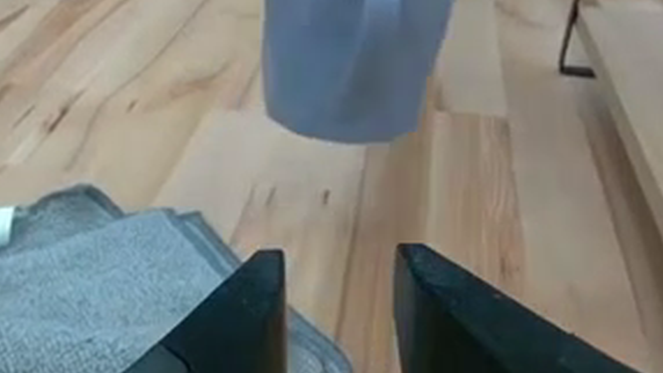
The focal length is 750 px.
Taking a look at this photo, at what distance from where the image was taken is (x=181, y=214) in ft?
1.14

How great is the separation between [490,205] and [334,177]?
0.08 m

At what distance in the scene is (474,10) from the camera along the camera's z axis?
0.61 m

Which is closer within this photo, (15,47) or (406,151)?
(406,151)

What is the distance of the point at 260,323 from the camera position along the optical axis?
0.08 meters

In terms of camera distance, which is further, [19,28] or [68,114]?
[19,28]

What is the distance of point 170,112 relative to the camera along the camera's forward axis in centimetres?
44.0

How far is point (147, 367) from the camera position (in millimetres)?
69

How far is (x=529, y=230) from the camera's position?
368mm

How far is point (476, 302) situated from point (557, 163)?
351 mm

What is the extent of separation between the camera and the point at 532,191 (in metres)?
0.40

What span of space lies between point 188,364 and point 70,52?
477 millimetres

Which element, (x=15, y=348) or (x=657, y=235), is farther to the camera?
(x=657, y=235)

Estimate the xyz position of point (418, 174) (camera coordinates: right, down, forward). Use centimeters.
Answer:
(4.5, -0.7, 40.2)

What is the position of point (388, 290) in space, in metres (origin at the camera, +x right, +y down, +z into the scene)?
(0.023, 0.044, 0.325)

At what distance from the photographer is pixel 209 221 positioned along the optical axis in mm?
356

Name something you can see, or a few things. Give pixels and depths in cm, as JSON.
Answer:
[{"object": "table", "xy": [144, 96], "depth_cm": 45.4}, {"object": "held mug", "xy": [330, 26], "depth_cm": 29.7}]
